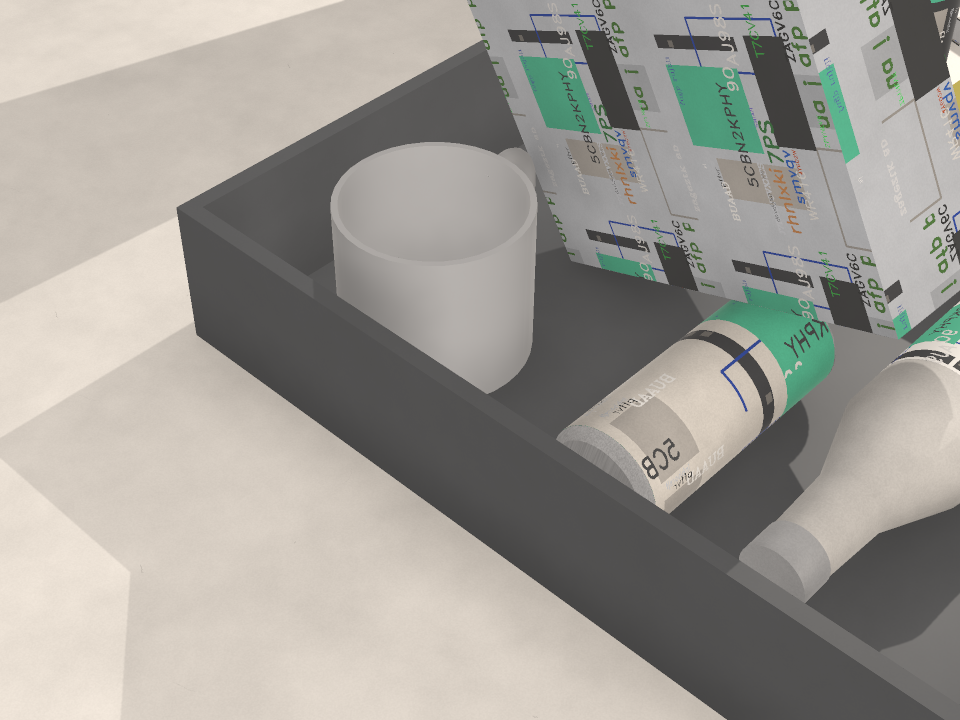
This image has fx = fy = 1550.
Guess how far the can at pixel [703, 400] is from the lens.
62.5 centimetres

What's the distance to point [688, 399] from the camera position?
62.3 centimetres

closer one? the mug at pixel [443, 224] / point [696, 67]
point [696, 67]

camera to point [673, 337] distance pls
72.8 centimetres

Point [877, 152] closer than point [14, 444]?
yes

Can you tell how much farther the camera is from point [658, 323] than from point [936, 562]?
10.8 centimetres

How far is the mug at pixel [443, 224] away from the can at pixel [703, 400]?
17.3 centimetres

